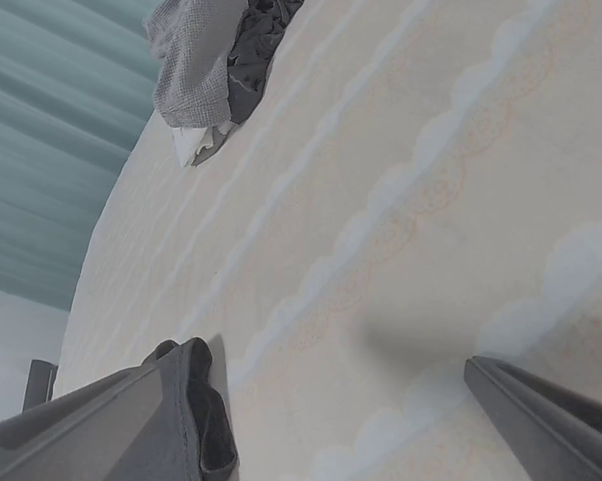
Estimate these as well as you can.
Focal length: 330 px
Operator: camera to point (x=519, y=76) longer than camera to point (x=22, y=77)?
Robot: No
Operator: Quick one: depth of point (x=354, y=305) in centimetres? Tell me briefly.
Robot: The camera is 14.0 centimeters from point (x=354, y=305).
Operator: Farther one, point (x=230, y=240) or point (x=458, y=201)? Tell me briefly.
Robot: That's point (x=230, y=240).
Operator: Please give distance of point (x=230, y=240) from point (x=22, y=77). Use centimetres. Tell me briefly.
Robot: Around 176.1 centimeters, point to point.
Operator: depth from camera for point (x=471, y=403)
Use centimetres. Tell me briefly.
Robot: Roughly 9.1 centimeters from the viewpoint.
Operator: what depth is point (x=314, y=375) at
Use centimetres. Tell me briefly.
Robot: The camera is 14.4 centimeters from point (x=314, y=375).
